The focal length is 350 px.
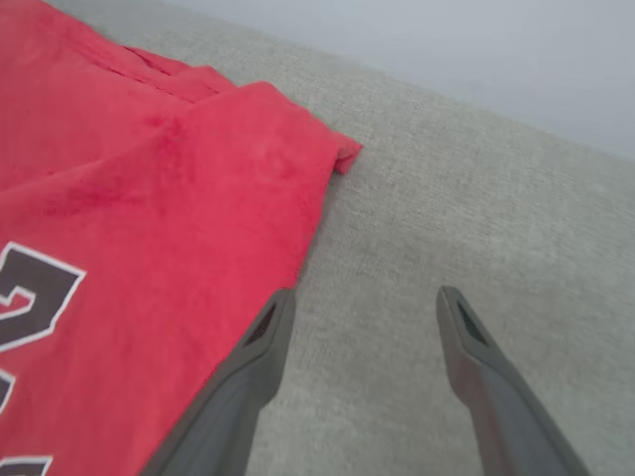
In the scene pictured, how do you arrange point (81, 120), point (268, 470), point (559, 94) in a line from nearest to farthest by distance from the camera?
point (268, 470)
point (81, 120)
point (559, 94)

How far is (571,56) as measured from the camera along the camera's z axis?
0.896 ft

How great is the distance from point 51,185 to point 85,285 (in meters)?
0.06

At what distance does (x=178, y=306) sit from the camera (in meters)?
0.18

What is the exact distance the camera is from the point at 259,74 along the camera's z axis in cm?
23.1

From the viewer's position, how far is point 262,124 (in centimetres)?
19.2

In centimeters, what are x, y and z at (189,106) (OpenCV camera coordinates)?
(-7.5, -7.7, 21.1)

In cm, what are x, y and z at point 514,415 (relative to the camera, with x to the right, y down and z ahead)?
(3.9, 3.5, 6.4)

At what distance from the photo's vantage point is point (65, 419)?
170 mm

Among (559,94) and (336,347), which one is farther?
(559,94)

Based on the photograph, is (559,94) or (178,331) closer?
(178,331)

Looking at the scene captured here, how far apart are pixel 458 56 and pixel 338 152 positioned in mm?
221

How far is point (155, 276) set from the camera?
0.606ft

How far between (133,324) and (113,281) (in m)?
0.03

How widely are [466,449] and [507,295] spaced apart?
79mm

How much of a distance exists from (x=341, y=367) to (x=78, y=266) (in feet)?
0.47

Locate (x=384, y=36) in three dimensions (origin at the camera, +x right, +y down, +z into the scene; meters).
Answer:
(0.066, -0.200, 0.336)

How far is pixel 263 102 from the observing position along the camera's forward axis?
0.20 meters

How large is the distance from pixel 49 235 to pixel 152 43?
0.14m

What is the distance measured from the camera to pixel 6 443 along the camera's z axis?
0.17 m

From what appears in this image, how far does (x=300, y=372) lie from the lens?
6.63 inches

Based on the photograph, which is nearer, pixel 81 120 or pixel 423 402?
pixel 423 402

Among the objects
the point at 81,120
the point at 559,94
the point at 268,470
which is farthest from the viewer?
the point at 559,94
